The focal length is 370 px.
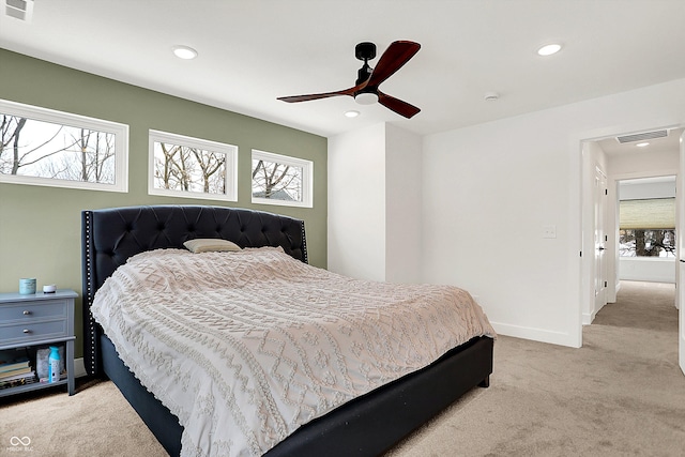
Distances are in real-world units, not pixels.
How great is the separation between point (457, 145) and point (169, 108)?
3.15 metres

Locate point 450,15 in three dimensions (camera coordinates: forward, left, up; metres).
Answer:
(2.14, -0.62, 1.24)

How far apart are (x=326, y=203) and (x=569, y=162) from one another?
2.70m

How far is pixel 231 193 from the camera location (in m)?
3.85

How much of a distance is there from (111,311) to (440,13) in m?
2.61

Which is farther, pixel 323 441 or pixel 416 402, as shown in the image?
pixel 416 402

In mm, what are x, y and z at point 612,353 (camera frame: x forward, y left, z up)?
(3357, -2459, -1139)

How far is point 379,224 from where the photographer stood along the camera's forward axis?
417cm

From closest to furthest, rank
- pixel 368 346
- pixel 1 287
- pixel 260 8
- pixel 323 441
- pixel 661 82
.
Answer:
pixel 323 441 → pixel 368 346 → pixel 260 8 → pixel 1 287 → pixel 661 82

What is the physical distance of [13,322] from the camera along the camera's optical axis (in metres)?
2.27

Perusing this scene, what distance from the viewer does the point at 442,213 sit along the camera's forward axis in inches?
179

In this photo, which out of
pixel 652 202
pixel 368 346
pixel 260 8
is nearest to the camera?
pixel 368 346

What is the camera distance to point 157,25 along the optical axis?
225cm

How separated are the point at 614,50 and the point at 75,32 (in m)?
3.58

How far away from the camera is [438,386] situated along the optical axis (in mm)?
2064

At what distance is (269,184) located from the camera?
4.27 metres

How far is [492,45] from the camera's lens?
2486 mm

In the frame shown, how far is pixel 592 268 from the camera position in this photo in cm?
468

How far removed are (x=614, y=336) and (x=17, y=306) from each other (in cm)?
522

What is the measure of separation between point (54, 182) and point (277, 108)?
6.51ft

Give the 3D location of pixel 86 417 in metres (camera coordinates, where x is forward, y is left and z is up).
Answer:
(2.17, 1.51, -1.12)

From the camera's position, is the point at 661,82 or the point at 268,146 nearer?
the point at 661,82

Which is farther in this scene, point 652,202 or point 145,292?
point 652,202
